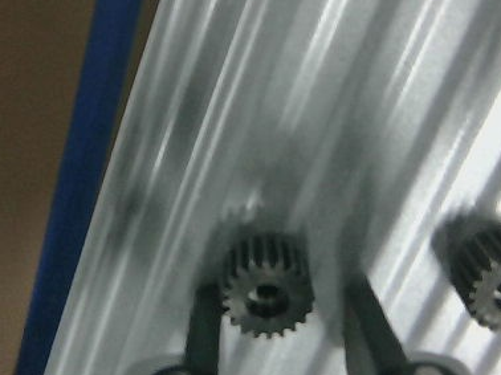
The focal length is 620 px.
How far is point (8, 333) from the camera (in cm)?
16.4
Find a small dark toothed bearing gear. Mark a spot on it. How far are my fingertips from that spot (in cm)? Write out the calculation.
Where the fingertips would meet: pixel (281, 327), depth ≈ 16.0 cm
Small dark toothed bearing gear: pixel (267, 290), depth ≈ 14.9 cm
Forward = object depth - fingertip depth = 14.9 - 16.0 = -1.1 cm
Right of the fingertips ≈ -0.4 cm
Down from the fingertips ≈ -1.3 cm
Straight-line distance = √(forward² + right² + down²) = √((-1.1)² + (-0.4)² + (-1.3)²) = 1.7 cm
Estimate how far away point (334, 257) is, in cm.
15.2
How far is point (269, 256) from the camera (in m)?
0.144
